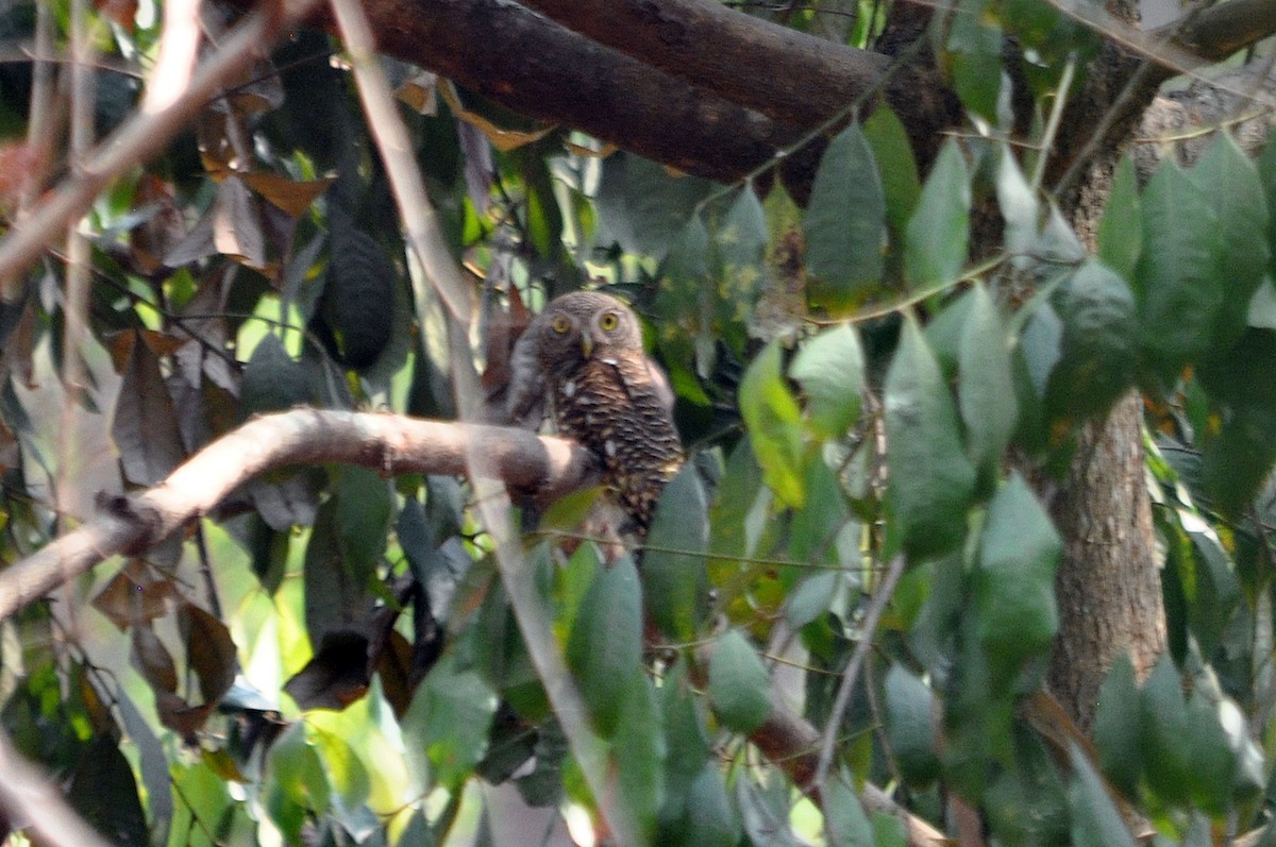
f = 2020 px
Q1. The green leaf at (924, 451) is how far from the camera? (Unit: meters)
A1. The depth is 1.22 metres.

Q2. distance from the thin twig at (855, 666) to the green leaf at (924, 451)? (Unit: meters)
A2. Estimated: 0.19 metres.

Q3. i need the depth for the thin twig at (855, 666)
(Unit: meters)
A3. I'd estimate 1.34 metres.

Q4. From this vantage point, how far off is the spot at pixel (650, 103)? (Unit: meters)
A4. Somewhere near 1.76 metres.

